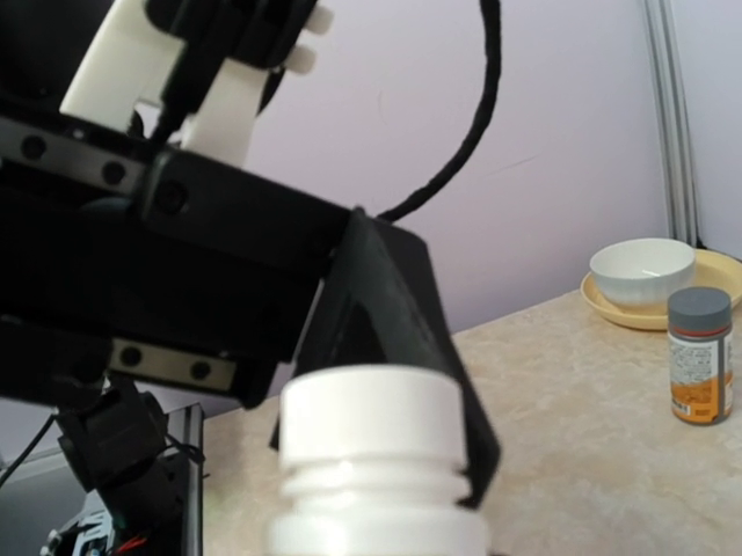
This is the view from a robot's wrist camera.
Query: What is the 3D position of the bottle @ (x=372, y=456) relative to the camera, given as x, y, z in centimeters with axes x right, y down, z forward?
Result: (0.1, 2.3, 7.4)
